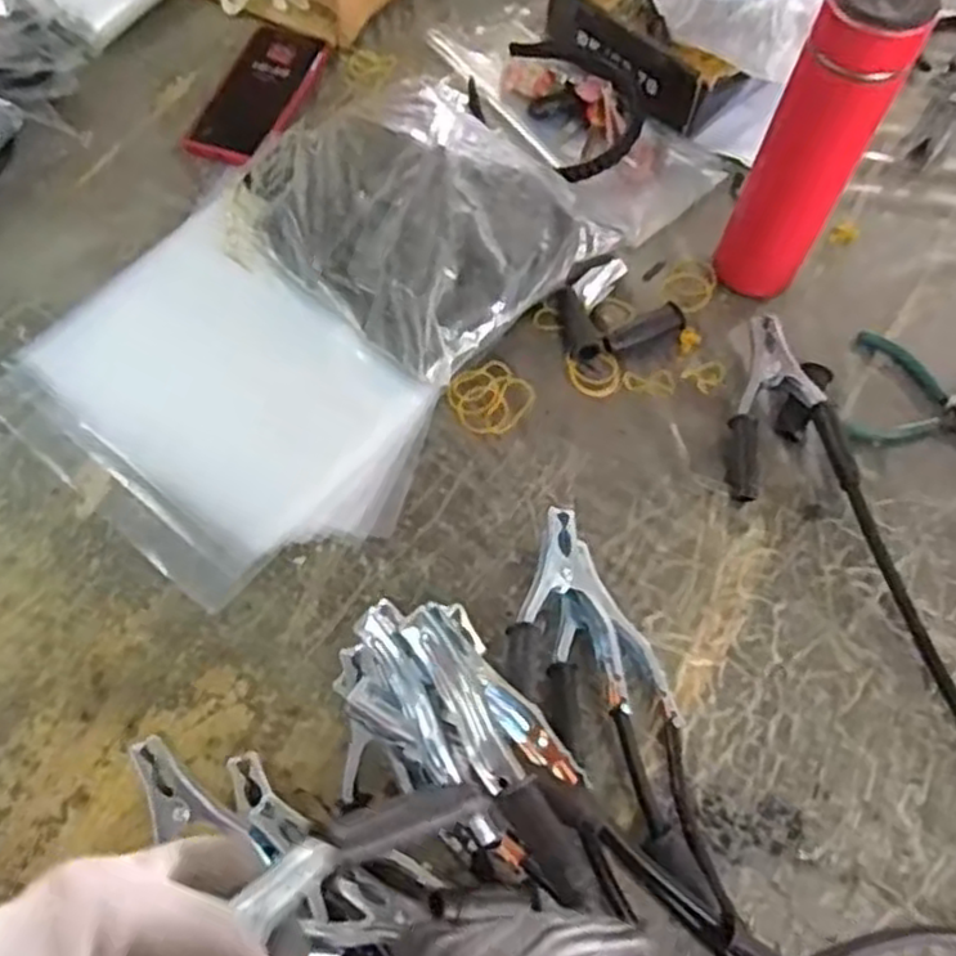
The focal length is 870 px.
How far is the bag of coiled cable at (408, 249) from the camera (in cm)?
69.2
